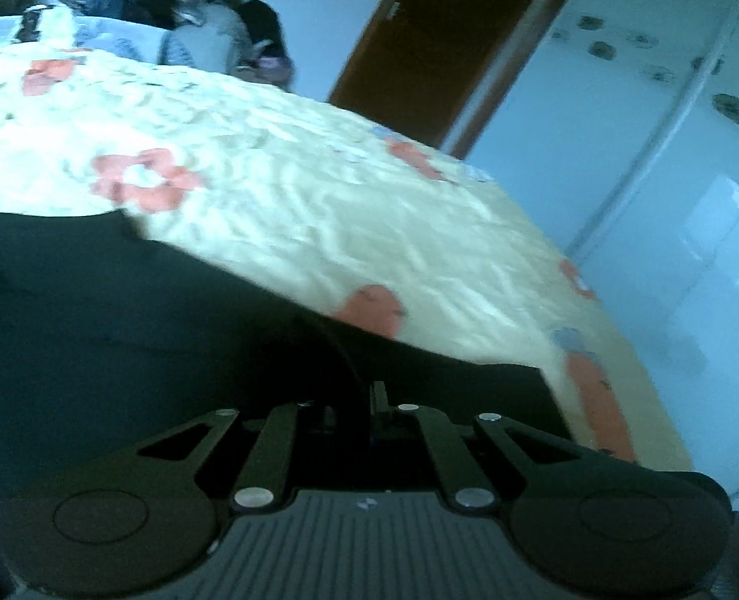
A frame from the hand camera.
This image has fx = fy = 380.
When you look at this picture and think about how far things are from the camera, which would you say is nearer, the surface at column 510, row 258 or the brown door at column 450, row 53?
The surface at column 510, row 258.
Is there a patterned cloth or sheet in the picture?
Yes, there is.
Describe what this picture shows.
A black gripper is in front of dark fabric spread on a pale sheet with reddish-orange designs, in a room with bluish-white walls and a brown door.
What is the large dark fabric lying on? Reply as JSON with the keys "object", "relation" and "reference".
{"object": "dark fabric", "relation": "on", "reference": "patterned sheet"}
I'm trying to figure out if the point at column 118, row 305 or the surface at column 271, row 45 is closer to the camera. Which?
The point at column 118, row 305.
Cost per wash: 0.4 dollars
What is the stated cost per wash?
The stated cost per wash is 0.4 dollars.
